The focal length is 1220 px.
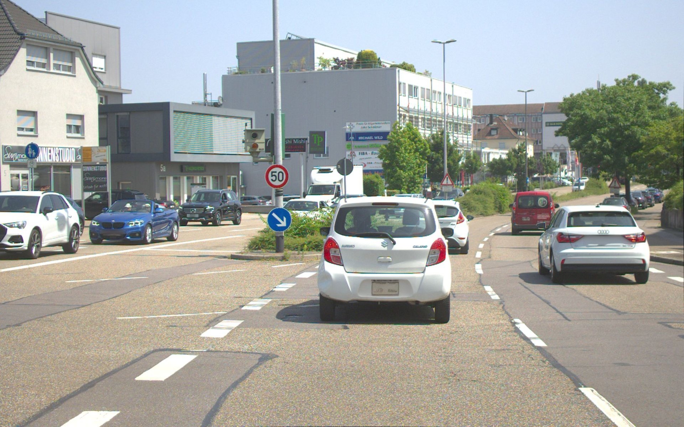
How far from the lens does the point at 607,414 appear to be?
877 cm

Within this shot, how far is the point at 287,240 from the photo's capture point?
1237 inches

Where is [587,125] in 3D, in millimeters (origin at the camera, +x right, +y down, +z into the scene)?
(16052, -5371, 78938)

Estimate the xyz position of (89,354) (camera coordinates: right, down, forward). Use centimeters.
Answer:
(-239, 138, 1168)

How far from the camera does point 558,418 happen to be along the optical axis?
868 centimetres

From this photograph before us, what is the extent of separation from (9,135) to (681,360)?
178 ft

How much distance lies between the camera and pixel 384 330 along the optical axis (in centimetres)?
1397

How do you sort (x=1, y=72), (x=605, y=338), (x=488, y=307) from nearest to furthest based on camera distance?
(x=605, y=338), (x=488, y=307), (x=1, y=72)

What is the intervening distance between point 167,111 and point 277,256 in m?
50.2

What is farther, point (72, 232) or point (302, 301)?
point (72, 232)

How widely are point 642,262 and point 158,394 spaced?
13.2m

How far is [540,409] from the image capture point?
893cm

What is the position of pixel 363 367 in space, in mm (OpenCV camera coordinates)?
(219, 1429, 11080)

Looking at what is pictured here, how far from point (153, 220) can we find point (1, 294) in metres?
17.9

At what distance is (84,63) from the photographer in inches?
2701

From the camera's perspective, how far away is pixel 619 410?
8.86 m

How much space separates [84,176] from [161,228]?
32982 mm

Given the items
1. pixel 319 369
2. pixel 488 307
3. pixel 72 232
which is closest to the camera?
pixel 319 369

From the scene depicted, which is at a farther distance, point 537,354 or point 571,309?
point 571,309

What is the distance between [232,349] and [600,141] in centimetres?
6598

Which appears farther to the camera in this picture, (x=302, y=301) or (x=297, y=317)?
(x=302, y=301)

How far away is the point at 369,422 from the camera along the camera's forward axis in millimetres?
8425

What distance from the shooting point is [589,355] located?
1201cm
